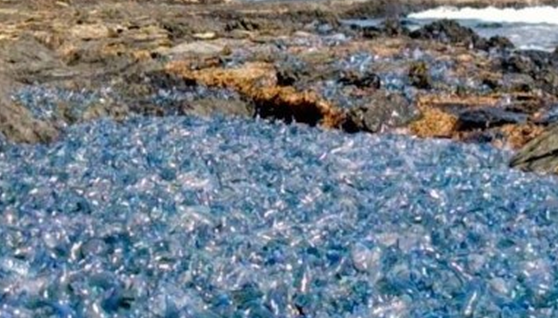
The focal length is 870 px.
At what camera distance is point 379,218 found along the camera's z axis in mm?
6722

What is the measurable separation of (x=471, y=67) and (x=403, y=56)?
54.4 inches

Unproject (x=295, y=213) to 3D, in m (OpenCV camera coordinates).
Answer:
(0.13, 0.42, 6.68)

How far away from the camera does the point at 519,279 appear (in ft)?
17.7

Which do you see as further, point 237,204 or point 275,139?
point 275,139

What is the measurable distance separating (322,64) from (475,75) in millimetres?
2638

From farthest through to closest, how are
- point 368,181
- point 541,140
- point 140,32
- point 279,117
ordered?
point 140,32 > point 279,117 > point 541,140 > point 368,181

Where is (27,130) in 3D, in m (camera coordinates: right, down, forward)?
(-2.70, -0.30, 9.31)

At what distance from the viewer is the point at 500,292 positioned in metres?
5.14

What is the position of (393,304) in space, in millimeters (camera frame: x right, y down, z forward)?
(630, 798, 4755)

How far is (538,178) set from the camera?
8.69 m

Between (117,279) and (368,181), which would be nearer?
(117,279)

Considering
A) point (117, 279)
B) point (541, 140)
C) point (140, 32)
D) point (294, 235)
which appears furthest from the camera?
point (140, 32)

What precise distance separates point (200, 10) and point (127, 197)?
1126 inches

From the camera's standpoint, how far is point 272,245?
576 cm

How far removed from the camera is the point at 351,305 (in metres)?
4.85

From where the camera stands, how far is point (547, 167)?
9264 mm

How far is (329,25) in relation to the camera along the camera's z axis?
2651 cm

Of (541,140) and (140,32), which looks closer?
(541,140)

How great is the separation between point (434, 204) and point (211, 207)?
186 centimetres

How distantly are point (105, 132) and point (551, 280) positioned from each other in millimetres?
6129

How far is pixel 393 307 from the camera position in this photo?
15.4 ft

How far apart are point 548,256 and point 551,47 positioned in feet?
71.3
